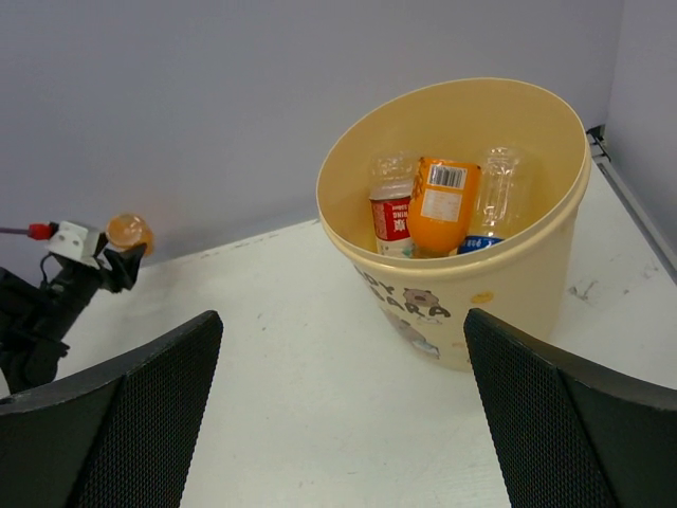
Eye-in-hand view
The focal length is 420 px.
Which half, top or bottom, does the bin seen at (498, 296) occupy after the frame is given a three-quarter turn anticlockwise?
bottom
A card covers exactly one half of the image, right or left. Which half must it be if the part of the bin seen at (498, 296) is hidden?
right
